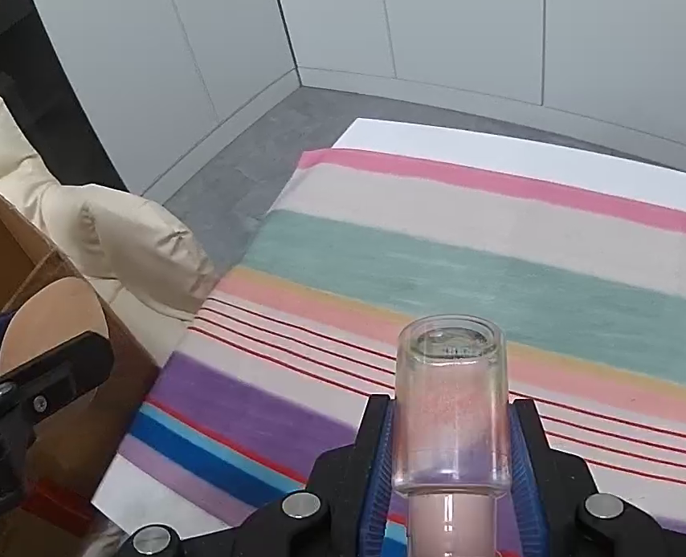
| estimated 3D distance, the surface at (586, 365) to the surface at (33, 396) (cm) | 35.4 |
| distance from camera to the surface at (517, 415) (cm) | 10.0 |
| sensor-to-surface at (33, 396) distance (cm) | 12.7 |
